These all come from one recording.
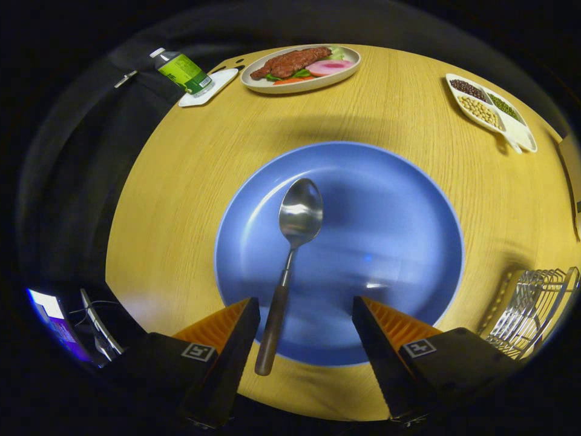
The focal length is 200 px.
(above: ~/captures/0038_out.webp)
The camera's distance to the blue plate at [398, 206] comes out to 5.7 in.
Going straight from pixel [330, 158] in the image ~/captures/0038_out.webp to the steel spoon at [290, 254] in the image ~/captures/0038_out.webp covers 4.0 in.
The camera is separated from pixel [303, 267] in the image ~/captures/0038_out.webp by 6.2 in.
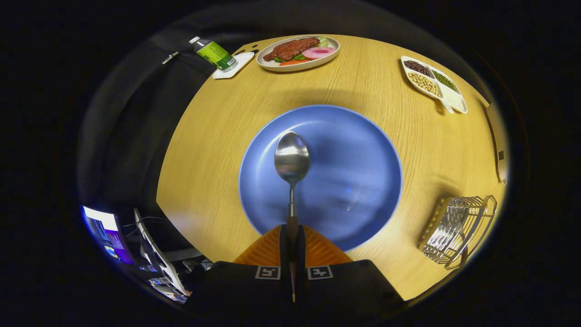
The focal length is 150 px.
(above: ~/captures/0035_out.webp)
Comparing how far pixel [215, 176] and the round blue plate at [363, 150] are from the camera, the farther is pixel [215, 176].
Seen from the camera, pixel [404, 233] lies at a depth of 5.3 in.
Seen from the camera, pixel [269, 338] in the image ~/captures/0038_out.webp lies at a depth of 4.7 in.
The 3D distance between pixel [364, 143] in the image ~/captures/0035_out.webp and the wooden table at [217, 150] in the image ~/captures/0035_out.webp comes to 9.5 in.
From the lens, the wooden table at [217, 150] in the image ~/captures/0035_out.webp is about 9.8 in away.
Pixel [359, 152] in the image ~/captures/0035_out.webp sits 6.7 in from the camera.
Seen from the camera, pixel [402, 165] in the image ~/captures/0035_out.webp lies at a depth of 6.1 in.
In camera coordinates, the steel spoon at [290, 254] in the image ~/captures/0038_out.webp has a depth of 6.3 in.
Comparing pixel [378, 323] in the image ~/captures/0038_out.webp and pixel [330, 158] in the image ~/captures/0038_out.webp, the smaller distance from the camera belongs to pixel [378, 323] in the image ~/captures/0038_out.webp.
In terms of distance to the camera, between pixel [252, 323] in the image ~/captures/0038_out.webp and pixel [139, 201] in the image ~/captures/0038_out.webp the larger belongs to pixel [139, 201] in the image ~/captures/0038_out.webp.
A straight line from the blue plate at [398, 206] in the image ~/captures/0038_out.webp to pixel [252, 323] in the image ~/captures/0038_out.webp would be 6.0 in long.
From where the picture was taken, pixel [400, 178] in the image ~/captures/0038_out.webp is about 5.7 in away.
